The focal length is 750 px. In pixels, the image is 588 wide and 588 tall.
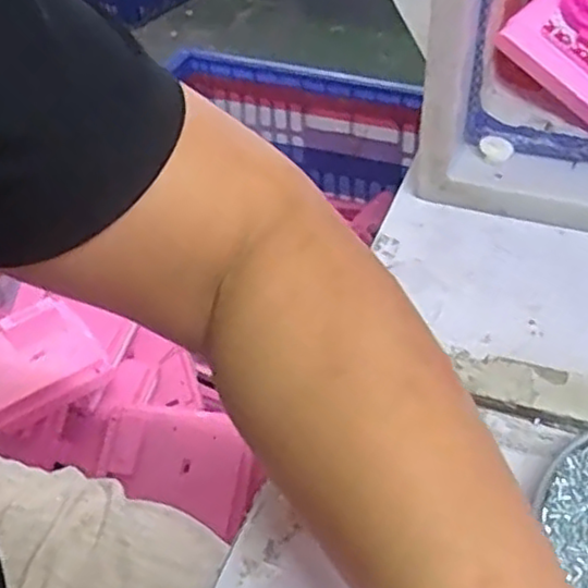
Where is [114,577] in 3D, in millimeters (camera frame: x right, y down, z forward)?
(-93, 149, 399)

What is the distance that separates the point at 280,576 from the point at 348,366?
0.143 metres

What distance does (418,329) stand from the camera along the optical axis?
259mm

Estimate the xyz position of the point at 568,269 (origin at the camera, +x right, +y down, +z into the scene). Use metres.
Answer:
(0.174, -0.015, 0.461)

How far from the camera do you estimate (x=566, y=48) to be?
53.2 centimetres

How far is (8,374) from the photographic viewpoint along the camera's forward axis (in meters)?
0.815

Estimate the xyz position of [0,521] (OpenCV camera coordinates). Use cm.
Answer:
(-16.5, 12.9, 43.6)

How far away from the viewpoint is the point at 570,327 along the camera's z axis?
422 mm

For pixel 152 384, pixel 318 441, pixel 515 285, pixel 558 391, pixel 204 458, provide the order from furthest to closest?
pixel 152 384 > pixel 204 458 > pixel 515 285 > pixel 558 391 > pixel 318 441

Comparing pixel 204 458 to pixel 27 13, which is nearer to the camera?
pixel 27 13

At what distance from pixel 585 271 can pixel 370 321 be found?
258 millimetres

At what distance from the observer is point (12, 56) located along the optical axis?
226 mm

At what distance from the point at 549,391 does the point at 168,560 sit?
224 millimetres

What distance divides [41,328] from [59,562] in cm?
49.7

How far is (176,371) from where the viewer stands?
35.89 inches

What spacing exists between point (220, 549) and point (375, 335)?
231mm

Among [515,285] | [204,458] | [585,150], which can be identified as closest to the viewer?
[515,285]

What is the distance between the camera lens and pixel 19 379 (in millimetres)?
807

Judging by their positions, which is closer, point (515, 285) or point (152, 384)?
point (515, 285)

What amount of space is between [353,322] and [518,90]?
0.387 metres

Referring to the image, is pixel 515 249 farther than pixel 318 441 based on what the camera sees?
Yes

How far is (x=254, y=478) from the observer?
77.9 cm

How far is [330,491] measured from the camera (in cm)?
22.4
